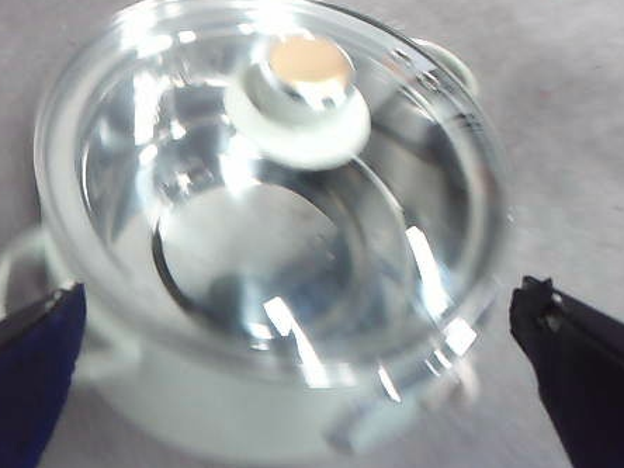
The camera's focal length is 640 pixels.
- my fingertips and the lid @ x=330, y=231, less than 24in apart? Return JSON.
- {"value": true}
